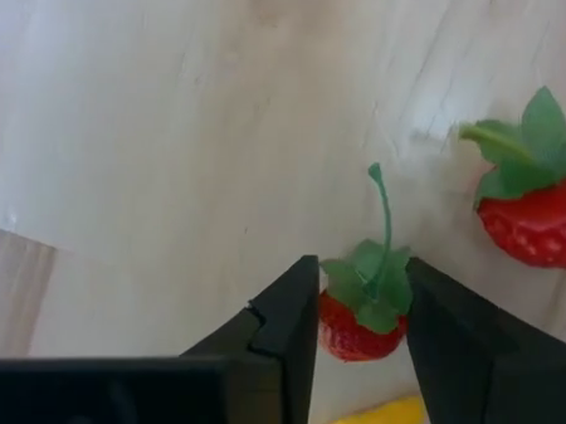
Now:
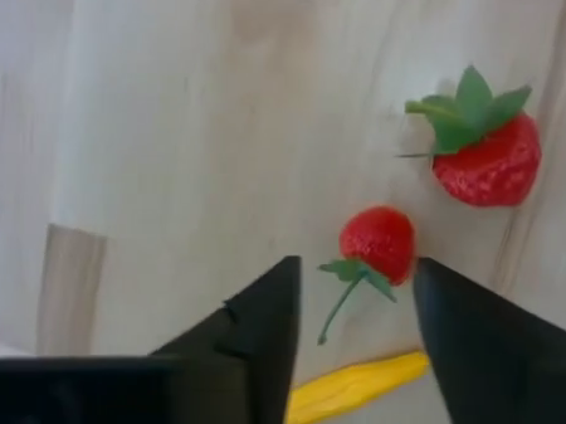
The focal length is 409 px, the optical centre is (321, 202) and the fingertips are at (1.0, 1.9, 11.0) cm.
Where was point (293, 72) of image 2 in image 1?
[312, 67]
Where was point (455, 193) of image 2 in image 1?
[508, 246]
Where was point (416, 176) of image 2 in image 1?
[451, 217]
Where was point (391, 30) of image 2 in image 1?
[441, 31]
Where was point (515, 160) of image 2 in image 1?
out of view
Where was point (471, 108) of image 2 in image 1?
[540, 143]
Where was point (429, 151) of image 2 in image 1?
[470, 188]
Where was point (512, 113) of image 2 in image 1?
out of view
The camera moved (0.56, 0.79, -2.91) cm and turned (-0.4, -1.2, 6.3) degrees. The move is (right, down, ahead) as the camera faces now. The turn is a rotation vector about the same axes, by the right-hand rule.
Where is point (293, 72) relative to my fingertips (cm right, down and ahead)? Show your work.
Same point in image 1: (312, 67)
Lens distortion: small
Corrected for the turn = (312, 67) rotated by (0.4, 1.2, -6.3) degrees = (306, 65)
Shift in x = 306 − 293 = 13 px
Pixels from centre = 306 − 321 = -15 px
Depth = (focal length × move right − pixels from centre × move ahead) / shift = (409 × 0.56 − (-15) × (-2.91)) / 13 = (229.04 − 43.65) / 13 = 185.39 / 13 = 14.3 cm
Right of the camera = (x − centre x) × depth / focal length = (293 − 321) × 14.3 / 409 = -1.0 cm
Down from the camera = (y − centre y) × depth / focal length = (72 − 202) × 14.3 / 409 = -4.5 cm
From the fingertips = (right, down, depth) − fingertips = (-1.0, -4.5, 14.3) − (1.0, 1.9, 11.0) = (-2.0, -6.4, 3.3) cm
Between the fingers? no
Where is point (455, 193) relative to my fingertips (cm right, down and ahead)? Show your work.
Same point in image 1: (508, 246)
Lens distortion: small
Corrected for the turn = (508, 246) rotated by (0.4, 1.2, -6.3) degrees = (522, 222)
Shift in x = 522 − 455 = 67 px
Pixels from centre = 522 − 321 = 201 px
Depth = (focal length × move right − pixels from centre × move ahead) / shift = (409 × 0.56 − 201 × (-2.91)) / 67 = (229.04 − (-584.91)) / 67 = 813.95 / 67 = 12.1 cm
Right of the camera = (x − centre x) × depth / focal length = (455 − 321) × 12.1 / 409 = 4.0 cm
Down from the camera = (y − centre y) × depth / focal length = (193 − 202) × 12.1 / 409 = -0.3 cm
From the fingertips = (right, down, depth) − fingertips = (4.0, -0.3, 12.1) − (1.0, 1.9, 11.0) = (3.0, -2.2, 1.1) cm
Between the fingers? no
